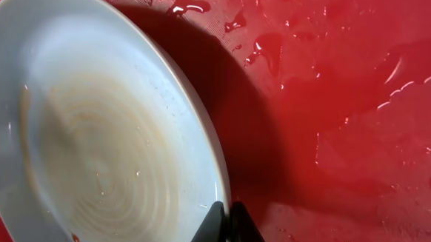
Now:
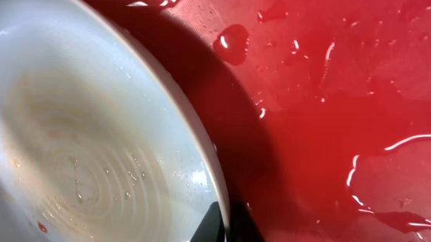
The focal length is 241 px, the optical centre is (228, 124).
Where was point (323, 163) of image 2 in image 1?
[293, 141]
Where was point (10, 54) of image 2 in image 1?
[53, 79]
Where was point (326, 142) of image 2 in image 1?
[292, 122]
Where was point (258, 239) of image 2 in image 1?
on the gripper
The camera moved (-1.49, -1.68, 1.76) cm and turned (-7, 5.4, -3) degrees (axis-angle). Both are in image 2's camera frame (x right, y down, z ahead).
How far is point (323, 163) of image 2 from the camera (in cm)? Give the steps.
In image 1: (293, 141)
Lens distortion: small
Without the rotation = (293, 141) rotated by (7, -5.4, 3) degrees = (269, 114)
Shift in x = 269 − 323 = -54 px
Pixels from centre = 269 − 228 = 41 px
Depth = (focal length × move right − pixels from centre × move ahead) ÷ shift = (241 × (-1.49) − 41 × 1.76) ÷ (-54) = (-359.09 − 72.16) ÷ (-54) = -431.25 ÷ (-54) = 8.0 cm
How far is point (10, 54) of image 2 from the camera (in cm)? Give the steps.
In image 1: (53, 79)
Lens distortion: small
Without the rotation = (53, 79) rotated by (7, -5.4, 3) degrees = (12, 32)
Shift in y = 32 − 54 = -22 px
Pixels from centre = 32 − 124 = -92 px
Depth = (focal length × move down − pixels from centre × move ahead) ÷ shift = (241 × (-1.68) − (-92) × 1.76) ÷ (-22) = (-404.88 − (-161.92)) ÷ (-22) = -242.96 ÷ (-22) = 11.0 cm
